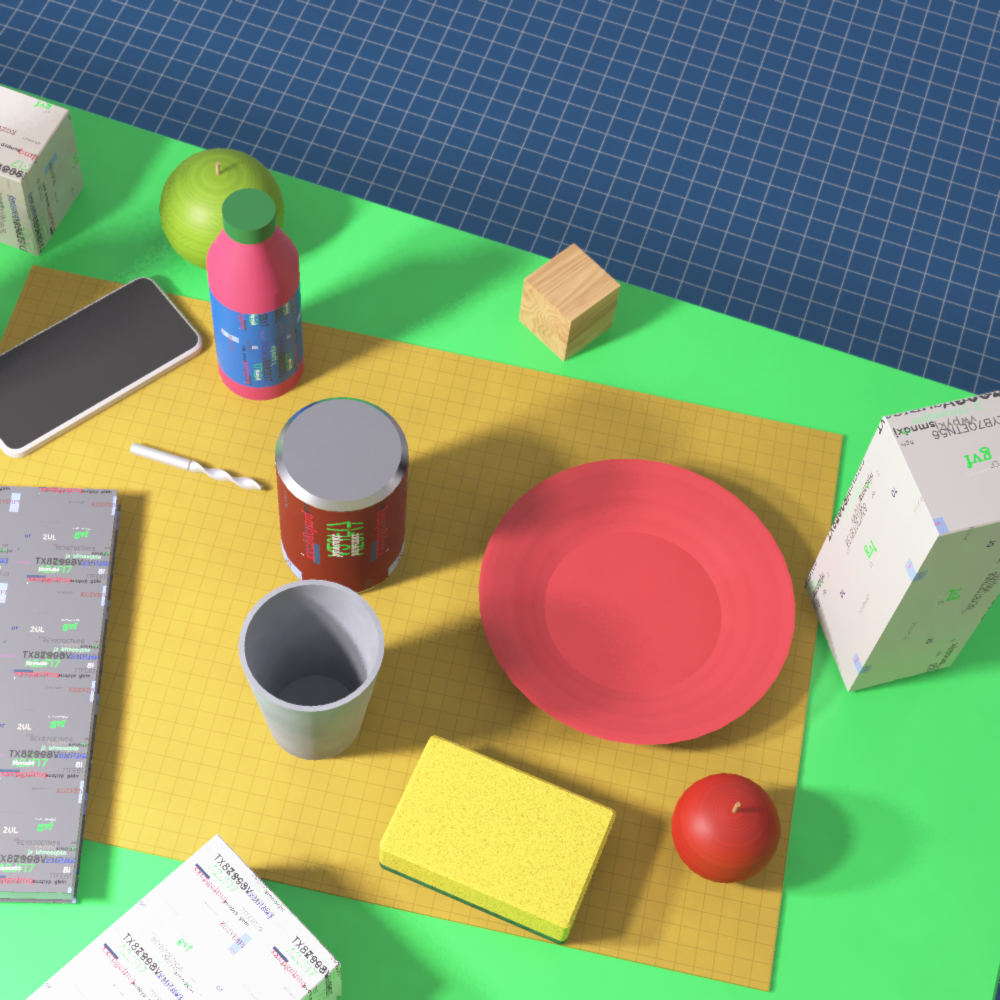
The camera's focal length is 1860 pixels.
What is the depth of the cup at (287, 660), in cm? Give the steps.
Actual size ~ 7.5 cm
Endpoints: (239, 644), (372, 688)
Size in pixels = sqrt((372 - 239)**2 + (688 - 644)**2) = 140 px
Depth = focal length * actual size / size in pixels = 1860 * 7.5 / 140 = 99.6 cm
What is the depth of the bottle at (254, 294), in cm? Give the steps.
Actual size ~ 5.2 cm
Endpoints: (210, 297), (300, 291)
Size in pixels = sqrt((300 - 210)**2 + (297 - 291)**2) = 90 px
Depth = focal length * actual size / size in pixels = 1860 * 5.2 / 90 = 107.5 cm
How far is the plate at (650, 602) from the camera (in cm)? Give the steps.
Actual size ~ 18.7 cm
Endpoints: (479, 602), (794, 602)
Size in pixels = 794 - 479 = 315 px
Depth = focal length * actual size / size in pixels = 1860 * 18.7 / 315 = 110.4 cm
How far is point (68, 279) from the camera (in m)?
1.20
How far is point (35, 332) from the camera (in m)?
1.18
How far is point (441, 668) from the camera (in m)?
1.09
